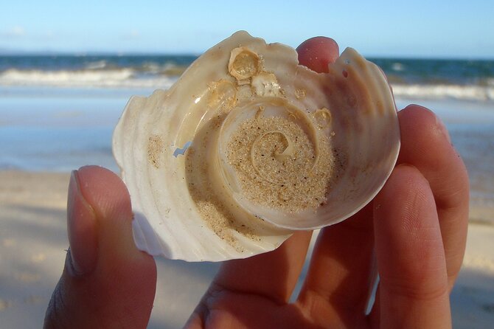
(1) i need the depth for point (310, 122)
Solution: 18 centimetres
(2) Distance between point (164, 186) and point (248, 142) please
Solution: 2 centimetres
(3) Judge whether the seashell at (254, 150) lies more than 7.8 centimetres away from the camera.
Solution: Yes
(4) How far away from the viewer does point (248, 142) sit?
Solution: 18 centimetres
